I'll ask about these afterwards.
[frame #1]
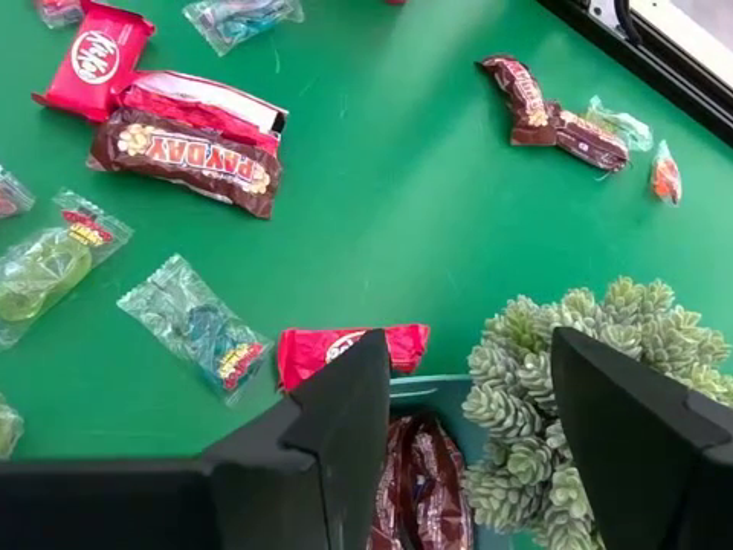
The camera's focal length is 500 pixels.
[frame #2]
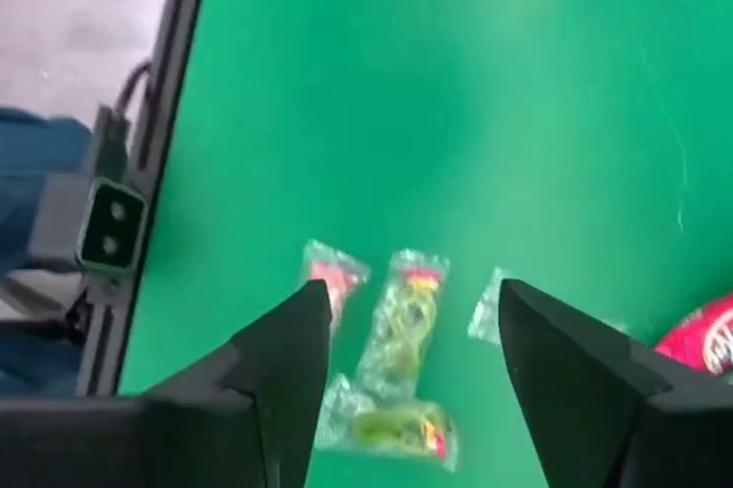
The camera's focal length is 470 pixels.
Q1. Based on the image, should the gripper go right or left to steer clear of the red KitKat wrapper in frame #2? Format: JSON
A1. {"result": "left"}

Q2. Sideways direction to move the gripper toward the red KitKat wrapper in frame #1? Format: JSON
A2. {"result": "left"}

